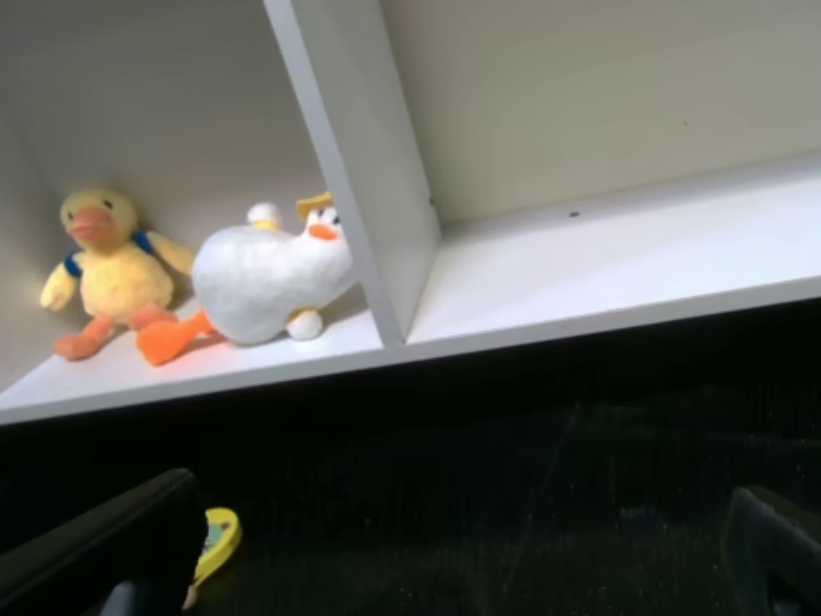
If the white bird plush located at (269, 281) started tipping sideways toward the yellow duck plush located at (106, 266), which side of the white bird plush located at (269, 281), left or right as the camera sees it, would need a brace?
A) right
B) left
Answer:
B) left
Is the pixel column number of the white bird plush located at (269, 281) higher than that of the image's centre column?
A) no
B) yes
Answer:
A) no
